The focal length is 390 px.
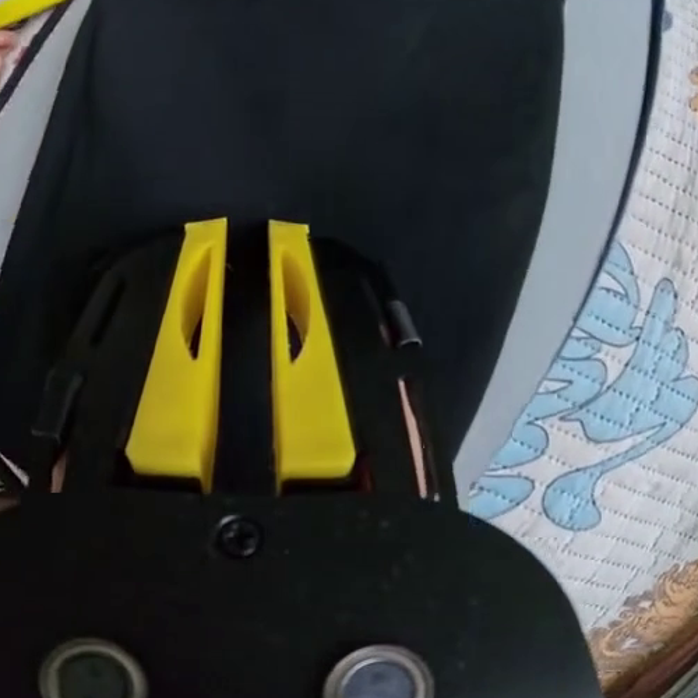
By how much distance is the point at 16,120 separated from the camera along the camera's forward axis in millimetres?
312

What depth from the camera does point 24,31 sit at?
1.020 feet

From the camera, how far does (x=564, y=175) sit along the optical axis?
228 millimetres

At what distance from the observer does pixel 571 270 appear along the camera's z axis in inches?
9.15

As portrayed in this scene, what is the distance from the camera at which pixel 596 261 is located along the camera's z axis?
0.230 metres

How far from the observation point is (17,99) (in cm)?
31.3

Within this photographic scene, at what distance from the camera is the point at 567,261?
233 millimetres

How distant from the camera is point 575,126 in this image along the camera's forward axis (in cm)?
22.5

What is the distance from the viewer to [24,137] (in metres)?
0.308
